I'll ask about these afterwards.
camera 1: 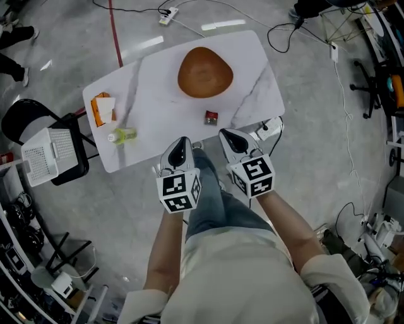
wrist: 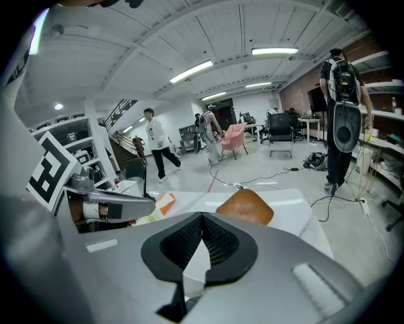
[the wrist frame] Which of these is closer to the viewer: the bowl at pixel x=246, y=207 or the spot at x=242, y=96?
the bowl at pixel x=246, y=207
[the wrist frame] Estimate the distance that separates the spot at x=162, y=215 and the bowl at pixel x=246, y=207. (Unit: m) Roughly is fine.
0.5 m
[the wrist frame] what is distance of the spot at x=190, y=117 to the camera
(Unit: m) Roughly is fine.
4.3 m
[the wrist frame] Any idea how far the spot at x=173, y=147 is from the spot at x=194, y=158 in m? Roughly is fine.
1.3 m
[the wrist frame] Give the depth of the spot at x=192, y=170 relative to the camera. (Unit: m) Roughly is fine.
2.4 m
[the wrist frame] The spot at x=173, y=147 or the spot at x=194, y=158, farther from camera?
the spot at x=173, y=147
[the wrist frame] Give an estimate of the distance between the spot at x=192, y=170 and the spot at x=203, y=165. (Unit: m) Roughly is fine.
0.3 m
